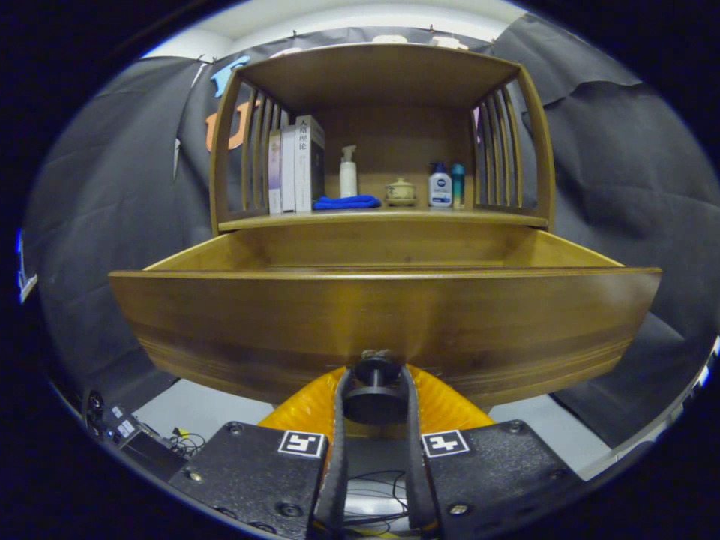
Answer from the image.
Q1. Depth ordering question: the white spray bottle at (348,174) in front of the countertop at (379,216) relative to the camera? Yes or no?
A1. No

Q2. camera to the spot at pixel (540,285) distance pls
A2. ~12.3 cm

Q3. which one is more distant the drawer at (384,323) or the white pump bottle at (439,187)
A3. The white pump bottle

